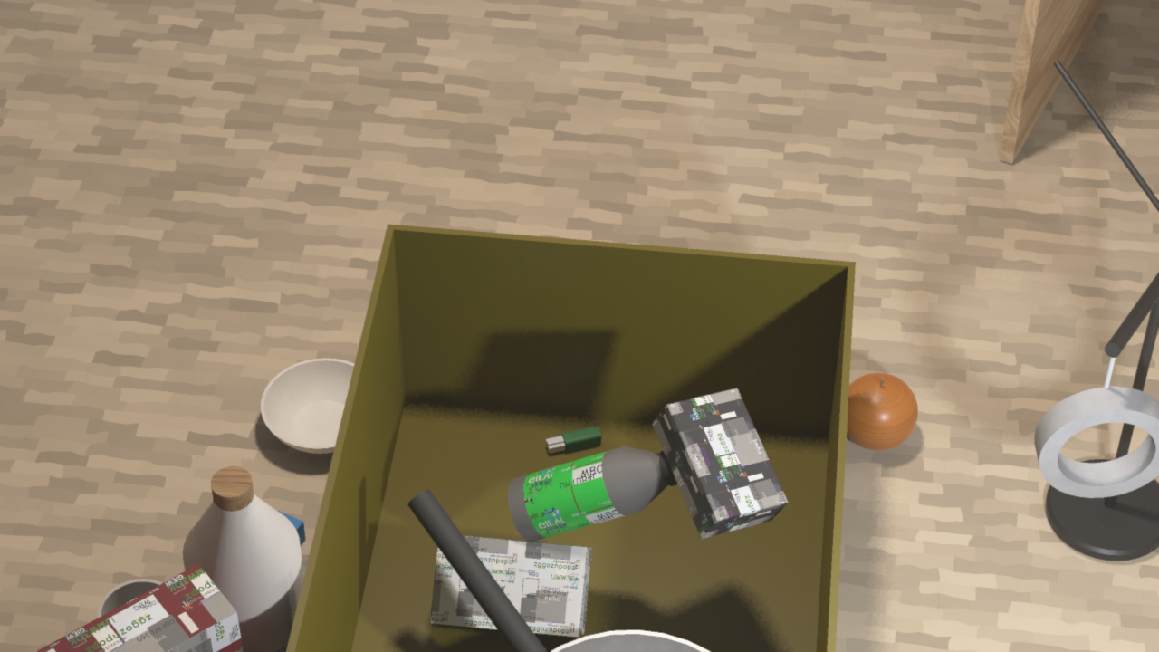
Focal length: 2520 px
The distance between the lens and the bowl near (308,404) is 2.30 m.
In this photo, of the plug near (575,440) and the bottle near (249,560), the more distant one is the plug.
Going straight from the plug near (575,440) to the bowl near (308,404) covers 0.25 m.
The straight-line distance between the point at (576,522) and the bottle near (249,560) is 0.31 m.
